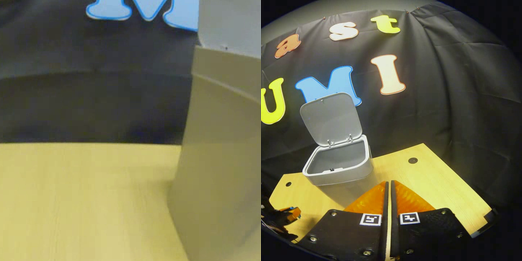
Is the wooden desktop at x=14, y=216 more remote from the camera than point x=146, y=98?
[A] Yes
[B] No
[B]
Give an estimate of the distance between the wooden desktop at x=14, y=216 and the grey bin at x=252, y=165.
[A] 377 millimeters
[B] 186 millimeters
[A]
what's the real distance point x=146, y=98 to point x=249, y=161
[A] 485 millimeters
[B] 1696 millimeters
[C] 907 millimeters
[A]
Which one is closer up, point x=260, y=101 or point x=79, y=127?
[A] point x=260, y=101
[B] point x=79, y=127
[A]
Let me check the distance from point x=24, y=229 to point x=79, y=127.
[A] 190 millimeters
[B] 1756 millimeters
[C] 837 millimeters
[D] 398 millimeters
[D]
Which of these two is further from the camera: point x=173, y=230, the grey bin at x=252, y=165?
[A] the grey bin at x=252, y=165
[B] point x=173, y=230
[B]
Can you measure point x=111, y=246 to point x=260, y=101?
[A] 202 millimeters
[B] 305 millimeters
[C] 134 millimeters
[B]
